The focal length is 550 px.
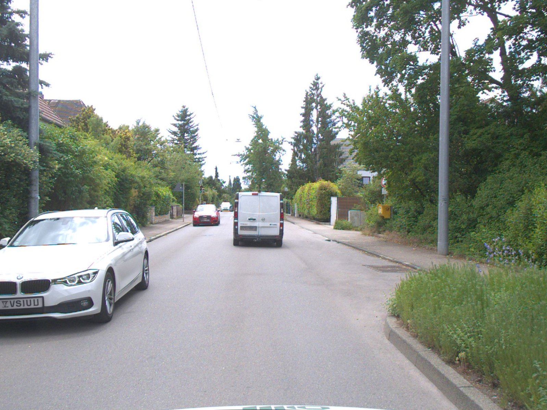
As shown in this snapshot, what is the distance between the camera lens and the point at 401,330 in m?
6.14

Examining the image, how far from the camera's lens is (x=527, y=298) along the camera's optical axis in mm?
4977

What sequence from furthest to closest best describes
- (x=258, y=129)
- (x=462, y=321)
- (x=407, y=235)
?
(x=258, y=129) > (x=407, y=235) > (x=462, y=321)

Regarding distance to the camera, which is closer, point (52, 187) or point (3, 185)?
point (3, 185)

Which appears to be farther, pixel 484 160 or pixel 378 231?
pixel 378 231

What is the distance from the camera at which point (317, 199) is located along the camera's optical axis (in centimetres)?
4287

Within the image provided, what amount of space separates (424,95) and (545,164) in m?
5.19

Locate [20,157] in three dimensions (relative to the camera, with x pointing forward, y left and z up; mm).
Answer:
(12882, 5986, 1074)

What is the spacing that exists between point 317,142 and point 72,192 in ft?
160

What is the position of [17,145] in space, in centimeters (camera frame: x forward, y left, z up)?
(1293, 609, 135)

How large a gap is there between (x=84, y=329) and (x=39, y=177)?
927 cm

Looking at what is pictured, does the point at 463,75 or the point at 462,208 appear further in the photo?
the point at 463,75

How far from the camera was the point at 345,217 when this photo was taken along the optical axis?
42.3 m

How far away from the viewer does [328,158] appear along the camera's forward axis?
6397 centimetres

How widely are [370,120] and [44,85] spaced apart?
12.5 m

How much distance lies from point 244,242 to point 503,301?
1526 centimetres

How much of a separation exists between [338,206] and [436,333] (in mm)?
37001

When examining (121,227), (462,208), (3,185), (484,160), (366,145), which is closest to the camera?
(121,227)

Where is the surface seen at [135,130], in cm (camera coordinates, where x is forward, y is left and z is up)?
(5299, 1339, 688)

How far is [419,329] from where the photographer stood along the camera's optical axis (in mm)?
5874

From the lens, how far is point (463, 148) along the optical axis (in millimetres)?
17916

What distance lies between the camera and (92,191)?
71.7ft

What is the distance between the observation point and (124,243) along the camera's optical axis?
28.1ft
